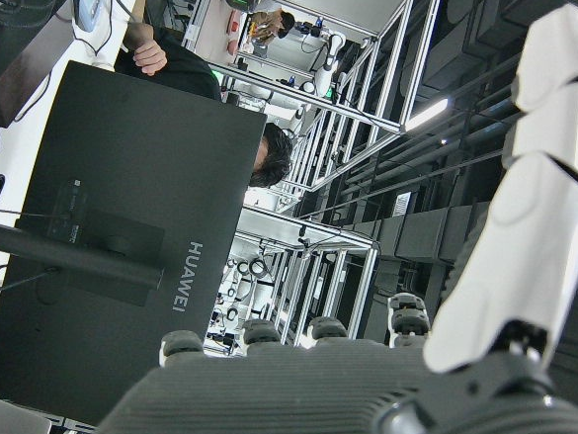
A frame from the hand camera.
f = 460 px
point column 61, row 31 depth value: 72 centimetres.
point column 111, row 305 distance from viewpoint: 69 centimetres.
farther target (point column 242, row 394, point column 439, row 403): Point column 242, row 394.
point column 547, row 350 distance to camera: 14 centimetres.
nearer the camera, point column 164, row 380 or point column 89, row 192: Point column 164, row 380.
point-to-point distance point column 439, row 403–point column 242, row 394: 8 centimetres.
